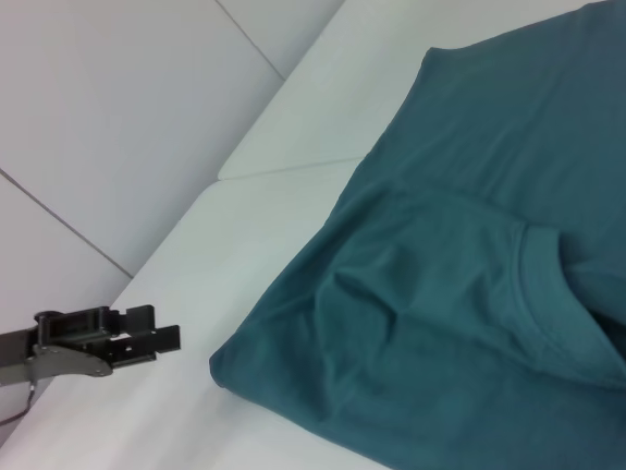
Q1. From this vantage point, how far off is the spot at 575,9? Reply in plain English.
A1. I'd estimate 0.572 meters.

Q2. Length of the straight line joining the spot at 147,77 and the spot at 575,9? Reply in plain English.
A2. About 0.555 meters apart.

Q3. Who is nearer to the camera, the spot at 506,346 or the spot at 458,134? Reply in plain English.
A3. It's the spot at 506,346.

Q4. Which of the two, the spot at 474,77 or the spot at 168,273, is further from the camera? Reply in plain English.
A4. My answer is the spot at 168,273.

Q5. Estimate the distance from the camera to the spot at 147,77. Reply in plain English.
A5. Estimated at 0.899 meters.

Q6. Judge whether the spot at 345,92 lies more than 0.6 meters away from the camera. Answer yes or no.
A6. yes

Q7. Give an estimate of the distance between the spot at 474,77 and the spot at 458,134. Reply in plain English.
A7. I'd say 0.079 meters.

Q8. How far is the spot at 168,273 located from the spot at 345,92? Reply in plain English.
A8. roughly 0.310 meters

